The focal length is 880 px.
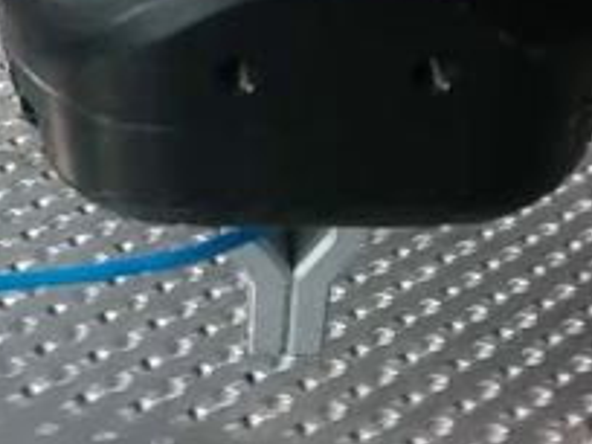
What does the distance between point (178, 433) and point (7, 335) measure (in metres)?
0.077

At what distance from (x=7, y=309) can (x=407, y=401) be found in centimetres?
15.8

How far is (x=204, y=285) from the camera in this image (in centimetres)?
36.0

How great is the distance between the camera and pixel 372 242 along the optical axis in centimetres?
40.0

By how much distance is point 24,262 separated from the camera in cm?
35.2

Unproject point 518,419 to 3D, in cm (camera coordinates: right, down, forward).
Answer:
(8.4, 7.5, 34.0)

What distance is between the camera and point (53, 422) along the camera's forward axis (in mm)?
298

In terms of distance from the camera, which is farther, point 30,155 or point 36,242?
point 30,155

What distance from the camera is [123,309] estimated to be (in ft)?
1.124

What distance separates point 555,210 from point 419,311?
0.351 feet

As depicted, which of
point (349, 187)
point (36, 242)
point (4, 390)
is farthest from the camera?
point (36, 242)

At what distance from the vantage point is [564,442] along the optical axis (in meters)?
0.332

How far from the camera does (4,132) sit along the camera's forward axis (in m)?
0.411

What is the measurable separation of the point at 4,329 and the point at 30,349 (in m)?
0.014

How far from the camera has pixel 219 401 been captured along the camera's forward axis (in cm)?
31.9

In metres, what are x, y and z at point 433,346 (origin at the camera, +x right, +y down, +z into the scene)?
(0.055, 0.051, 0.360)

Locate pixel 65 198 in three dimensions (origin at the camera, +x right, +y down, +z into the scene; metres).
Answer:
(-0.102, -0.011, 0.386)

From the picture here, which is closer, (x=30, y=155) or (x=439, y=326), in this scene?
(x=439, y=326)

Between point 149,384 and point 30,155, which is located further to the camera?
point 30,155

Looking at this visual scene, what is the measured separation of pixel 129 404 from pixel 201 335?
46mm

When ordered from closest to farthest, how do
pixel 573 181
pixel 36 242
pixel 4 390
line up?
1. pixel 4 390
2. pixel 36 242
3. pixel 573 181

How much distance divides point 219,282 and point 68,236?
0.068m

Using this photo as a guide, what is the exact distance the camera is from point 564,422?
0.343 m
